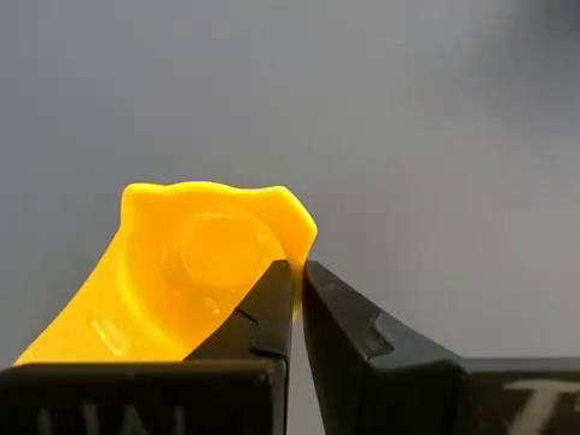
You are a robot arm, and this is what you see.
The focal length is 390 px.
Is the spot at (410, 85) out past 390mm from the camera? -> No
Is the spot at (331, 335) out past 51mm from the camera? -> Yes
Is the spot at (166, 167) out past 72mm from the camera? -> Yes
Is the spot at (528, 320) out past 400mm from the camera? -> No
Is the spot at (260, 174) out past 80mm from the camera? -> Yes
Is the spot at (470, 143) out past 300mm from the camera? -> No
